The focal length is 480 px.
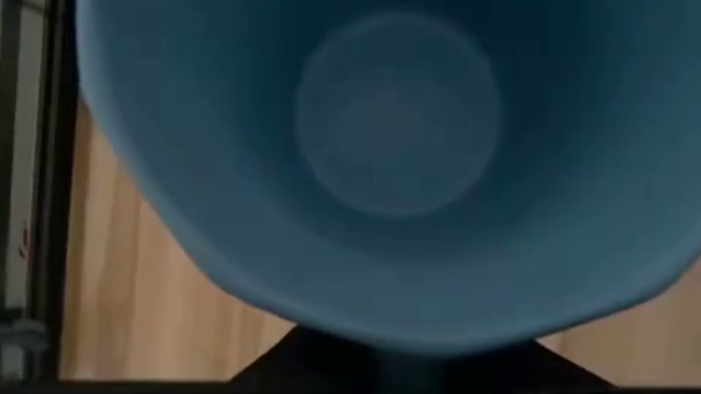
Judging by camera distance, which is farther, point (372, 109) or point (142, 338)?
point (142, 338)

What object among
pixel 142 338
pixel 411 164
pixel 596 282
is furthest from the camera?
pixel 142 338

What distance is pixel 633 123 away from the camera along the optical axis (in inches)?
3.24

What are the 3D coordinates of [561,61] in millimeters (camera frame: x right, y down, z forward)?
(48, -31, 108)

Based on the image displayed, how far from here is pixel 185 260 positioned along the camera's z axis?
14.20 inches

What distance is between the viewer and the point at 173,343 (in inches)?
14.12

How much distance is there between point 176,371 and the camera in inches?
14.08

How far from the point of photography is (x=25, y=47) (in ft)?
1.292

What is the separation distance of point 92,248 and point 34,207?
0.064 meters

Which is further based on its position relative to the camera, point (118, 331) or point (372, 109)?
point (118, 331)

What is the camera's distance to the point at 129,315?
36.7 centimetres

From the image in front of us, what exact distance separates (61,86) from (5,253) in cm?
14.8

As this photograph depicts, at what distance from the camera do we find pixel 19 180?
0.400 meters

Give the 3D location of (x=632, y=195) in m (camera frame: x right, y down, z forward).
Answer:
(0.044, 0.000, 0.074)

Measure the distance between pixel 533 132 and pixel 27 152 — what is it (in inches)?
16.58

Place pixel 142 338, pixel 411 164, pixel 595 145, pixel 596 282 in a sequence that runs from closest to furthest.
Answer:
pixel 596 282 → pixel 595 145 → pixel 411 164 → pixel 142 338

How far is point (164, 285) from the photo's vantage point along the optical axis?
363 mm

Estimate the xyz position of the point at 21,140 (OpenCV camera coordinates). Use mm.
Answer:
(-275, -47, 398)

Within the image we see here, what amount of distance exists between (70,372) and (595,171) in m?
0.424

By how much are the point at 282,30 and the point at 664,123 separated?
8.1 centimetres

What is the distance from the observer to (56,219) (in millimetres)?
387

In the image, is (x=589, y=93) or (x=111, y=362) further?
(x=111, y=362)

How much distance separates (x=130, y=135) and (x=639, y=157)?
0.078 metres
